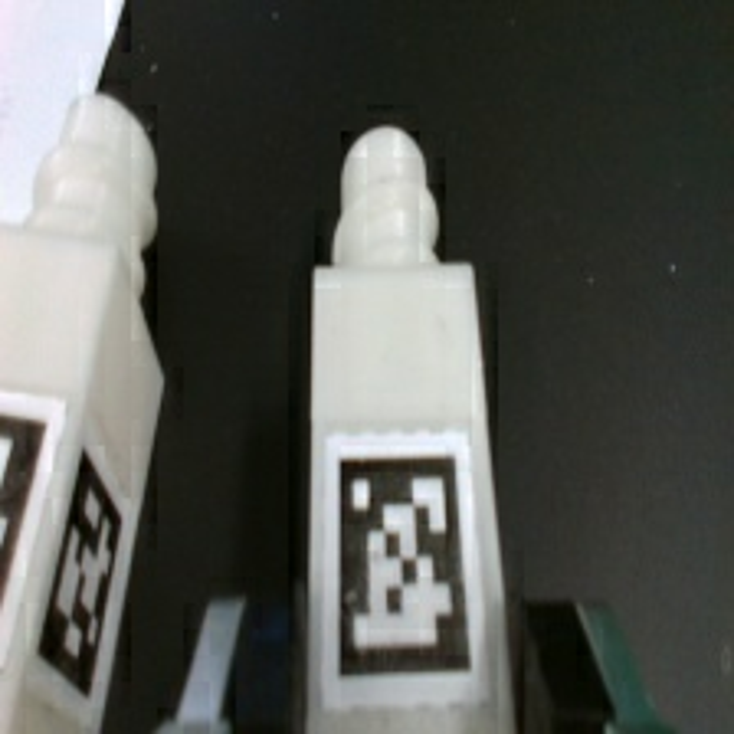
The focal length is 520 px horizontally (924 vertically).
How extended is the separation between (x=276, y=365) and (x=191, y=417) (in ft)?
0.067

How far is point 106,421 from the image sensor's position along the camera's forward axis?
9.4 centimetres

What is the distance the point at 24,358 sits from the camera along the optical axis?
8.8cm

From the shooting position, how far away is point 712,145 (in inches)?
6.13

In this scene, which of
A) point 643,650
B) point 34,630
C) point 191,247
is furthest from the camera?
point 191,247

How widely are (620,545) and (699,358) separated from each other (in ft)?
0.132

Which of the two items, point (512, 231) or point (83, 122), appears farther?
point (512, 231)

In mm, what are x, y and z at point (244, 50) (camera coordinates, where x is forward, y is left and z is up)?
(155, 38, 52)

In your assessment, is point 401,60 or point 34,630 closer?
point 34,630

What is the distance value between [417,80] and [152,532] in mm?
102

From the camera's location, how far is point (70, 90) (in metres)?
0.146

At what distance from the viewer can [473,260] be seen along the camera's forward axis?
0.137 meters

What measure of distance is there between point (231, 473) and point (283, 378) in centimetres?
1.8

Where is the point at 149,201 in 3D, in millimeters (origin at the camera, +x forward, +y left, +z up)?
(117, 50, 20)

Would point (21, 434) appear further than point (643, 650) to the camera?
No

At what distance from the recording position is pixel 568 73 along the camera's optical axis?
16.1 centimetres

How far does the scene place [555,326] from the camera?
5.23 inches

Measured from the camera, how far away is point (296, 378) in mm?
124

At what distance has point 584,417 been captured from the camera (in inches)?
4.94

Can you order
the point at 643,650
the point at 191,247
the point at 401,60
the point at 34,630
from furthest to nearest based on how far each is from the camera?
the point at 401,60 → the point at 191,247 → the point at 643,650 → the point at 34,630

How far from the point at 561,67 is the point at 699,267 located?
52 mm

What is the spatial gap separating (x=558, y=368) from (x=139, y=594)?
0.330 ft

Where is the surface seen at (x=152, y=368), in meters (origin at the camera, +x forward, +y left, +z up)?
(0.112, 0.048, -0.001)
